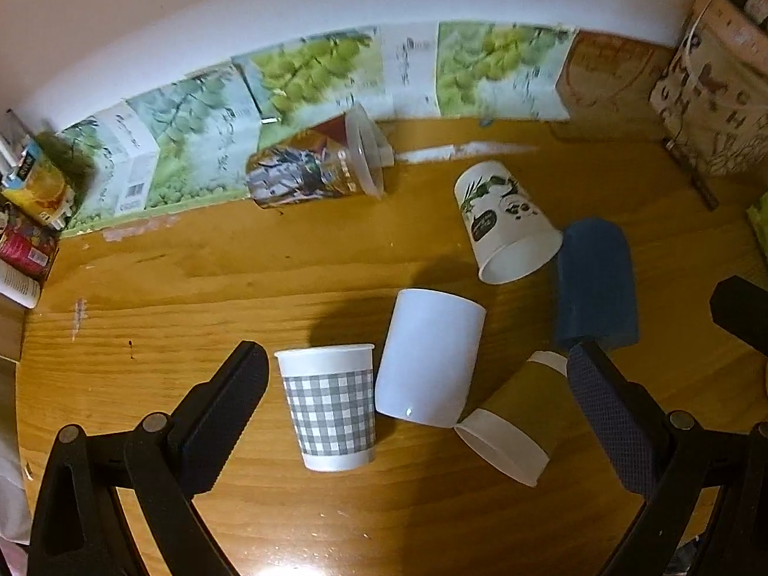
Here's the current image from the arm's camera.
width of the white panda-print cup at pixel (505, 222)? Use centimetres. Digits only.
5.9
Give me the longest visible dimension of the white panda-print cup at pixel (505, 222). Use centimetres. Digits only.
10.1
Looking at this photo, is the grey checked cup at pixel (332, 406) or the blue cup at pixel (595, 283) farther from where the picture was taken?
blue cup
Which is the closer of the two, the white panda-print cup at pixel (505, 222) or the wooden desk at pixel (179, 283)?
white panda-print cup
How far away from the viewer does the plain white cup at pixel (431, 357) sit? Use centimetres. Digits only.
22.7
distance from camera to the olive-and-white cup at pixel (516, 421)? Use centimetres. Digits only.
19.6
